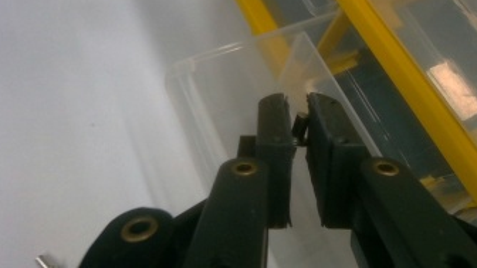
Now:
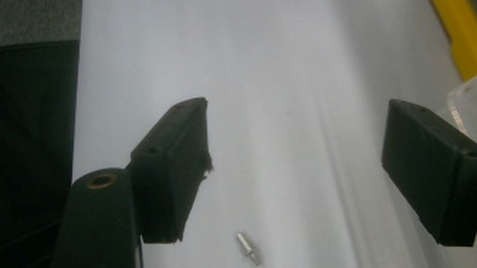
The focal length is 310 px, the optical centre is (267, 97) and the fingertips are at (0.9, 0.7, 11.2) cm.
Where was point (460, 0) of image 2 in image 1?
out of view
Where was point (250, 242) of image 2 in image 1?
[52, 263]
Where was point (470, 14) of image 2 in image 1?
[260, 4]
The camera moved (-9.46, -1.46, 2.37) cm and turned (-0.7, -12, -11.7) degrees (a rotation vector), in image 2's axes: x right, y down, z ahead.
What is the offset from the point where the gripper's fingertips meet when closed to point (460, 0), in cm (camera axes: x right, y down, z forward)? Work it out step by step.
Same point in image 1: out of view, so can't triangulate
Estimated depth ≈ 24.9 cm
Right of the camera ≈ 15.7 cm
Down from the camera ≈ -7.9 cm
From the fingertips = (right, down, depth) − fingertips = (15.7, -7.9, 24.9) − (0.9, 0.7, 11.2) = (14.8, -8.6, 13.7) cm
Is that point where the fingertips would close? no
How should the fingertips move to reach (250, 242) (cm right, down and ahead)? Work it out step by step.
Same point in image 1: (52, 263)
Lens distortion: small
With the camera's turn undone = (52, 263) rotated by (0.7, 12, 11.7) degrees = (114, 204)
Disparity in x = 114 − 250 = -136 px
Pixels from centre = 114 − 267 = -153 px
Depth = (focal length × move right − pixels from centre × move ahead) ÷ disparity = (310 × (-9.46) − (-153) × 2.37) ÷ (-136) = (-2932.6 − (-362.61)) ÷ (-136) = -2569.99 ÷ (-136) = 18.9 cm
Right of the camera = (x − centre x) × depth ÷ focal length = (250 − 267) × 18.9 ÷ 310 = -1.0 cm
Down from the camera = (y − centre y) × depth ÷ focal length = (242 − 97) × 18.9 ÷ 310 = 8.8 cm
From the fingertips = (right, down, depth) − fingertips = (-1.0, 8.8, 18.9) − (0.9, 0.7, 11.2) = (-1.9, 8.1, 7.7) cm
Is that point where the fingertips would close? no
